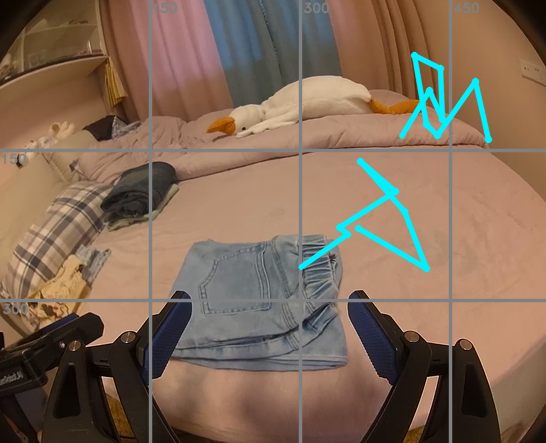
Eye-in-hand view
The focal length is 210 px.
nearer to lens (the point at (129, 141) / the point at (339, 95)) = the point at (339, 95)
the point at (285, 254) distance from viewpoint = 0.25 m
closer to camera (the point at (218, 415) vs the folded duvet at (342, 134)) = the point at (218, 415)
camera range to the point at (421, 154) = 0.51 m
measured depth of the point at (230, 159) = 0.66 m
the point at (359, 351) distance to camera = 0.18 m
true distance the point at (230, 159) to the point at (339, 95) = 0.48 m
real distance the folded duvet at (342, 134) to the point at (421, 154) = 0.25 m
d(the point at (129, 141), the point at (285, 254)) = 1.12 m
